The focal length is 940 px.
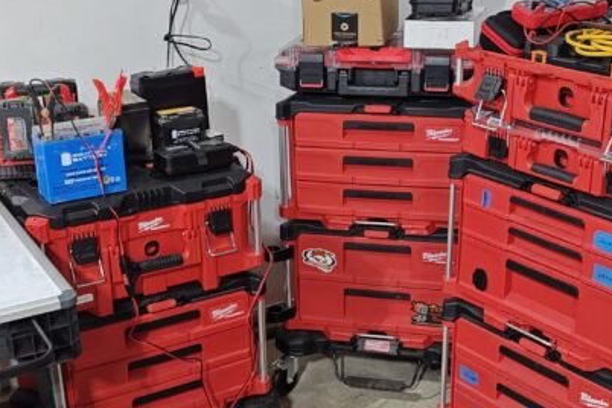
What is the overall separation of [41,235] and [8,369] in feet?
1.47

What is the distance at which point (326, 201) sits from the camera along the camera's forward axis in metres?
2.71

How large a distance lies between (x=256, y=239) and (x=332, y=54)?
0.58 meters

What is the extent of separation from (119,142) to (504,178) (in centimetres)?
88

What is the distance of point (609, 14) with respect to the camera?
7.10 feet

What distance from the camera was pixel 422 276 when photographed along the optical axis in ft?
8.96

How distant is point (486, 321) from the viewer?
87.5 inches

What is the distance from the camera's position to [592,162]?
1.88m

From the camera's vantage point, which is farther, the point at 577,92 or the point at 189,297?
the point at 189,297

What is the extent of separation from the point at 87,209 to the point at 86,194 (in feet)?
0.20

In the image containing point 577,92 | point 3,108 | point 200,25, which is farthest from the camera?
point 200,25

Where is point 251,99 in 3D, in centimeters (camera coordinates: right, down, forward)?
(-18, -34, 308)

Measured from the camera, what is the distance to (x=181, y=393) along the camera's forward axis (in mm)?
2407

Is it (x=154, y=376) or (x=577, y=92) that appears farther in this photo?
(x=154, y=376)

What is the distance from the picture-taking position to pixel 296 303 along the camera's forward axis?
9.38ft

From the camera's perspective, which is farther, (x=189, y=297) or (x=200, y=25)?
(x=200, y=25)

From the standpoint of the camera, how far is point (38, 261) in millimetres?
1893

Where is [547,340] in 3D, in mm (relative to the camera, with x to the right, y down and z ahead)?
(541, 306, 2085)

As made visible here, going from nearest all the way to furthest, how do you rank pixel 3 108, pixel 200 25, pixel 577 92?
pixel 577 92, pixel 3 108, pixel 200 25

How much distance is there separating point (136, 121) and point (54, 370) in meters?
0.65

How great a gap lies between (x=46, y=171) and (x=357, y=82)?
2.97 ft

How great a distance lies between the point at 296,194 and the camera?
8.92 feet

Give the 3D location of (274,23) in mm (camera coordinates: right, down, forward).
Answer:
(-100, -579, 3050)
